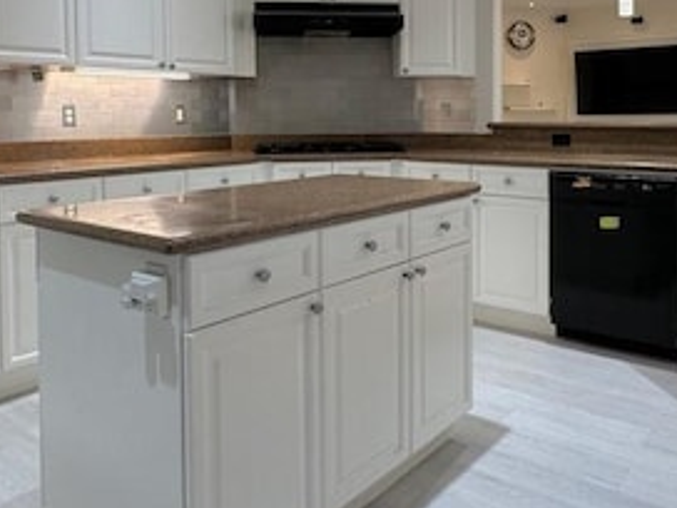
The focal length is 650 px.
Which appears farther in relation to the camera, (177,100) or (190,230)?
(177,100)

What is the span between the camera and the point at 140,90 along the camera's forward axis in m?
3.74

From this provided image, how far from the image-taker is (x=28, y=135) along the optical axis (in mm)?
3269

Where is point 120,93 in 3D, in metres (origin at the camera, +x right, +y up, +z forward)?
(-1.23, 0.94, 3.64)

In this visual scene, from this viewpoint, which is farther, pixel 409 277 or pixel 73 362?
pixel 409 277

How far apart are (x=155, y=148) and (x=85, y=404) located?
2441mm

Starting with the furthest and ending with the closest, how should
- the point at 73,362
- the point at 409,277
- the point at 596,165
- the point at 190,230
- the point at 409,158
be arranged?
the point at 409,158, the point at 596,165, the point at 409,277, the point at 73,362, the point at 190,230

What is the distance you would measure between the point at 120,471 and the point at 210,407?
30 centimetres

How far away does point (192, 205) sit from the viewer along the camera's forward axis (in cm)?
177

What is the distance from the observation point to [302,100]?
4.20 metres

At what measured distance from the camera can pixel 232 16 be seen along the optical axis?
12.2ft

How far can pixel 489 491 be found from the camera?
83.3 inches

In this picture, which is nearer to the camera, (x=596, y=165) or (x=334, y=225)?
(x=334, y=225)

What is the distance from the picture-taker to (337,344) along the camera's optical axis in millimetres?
1769

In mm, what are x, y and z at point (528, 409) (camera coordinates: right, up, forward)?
(743, -567, 2627)

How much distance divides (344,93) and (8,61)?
203 cm

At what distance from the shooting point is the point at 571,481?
7.05ft

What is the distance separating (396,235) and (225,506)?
0.81 metres

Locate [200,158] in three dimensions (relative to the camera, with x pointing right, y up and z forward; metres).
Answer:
(-0.72, 0.54, 3.44)

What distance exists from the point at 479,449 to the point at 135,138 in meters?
2.54

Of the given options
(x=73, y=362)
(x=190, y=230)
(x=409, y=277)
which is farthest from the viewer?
(x=409, y=277)

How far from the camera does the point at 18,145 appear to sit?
3.23 meters

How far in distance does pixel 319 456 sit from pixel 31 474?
1083mm
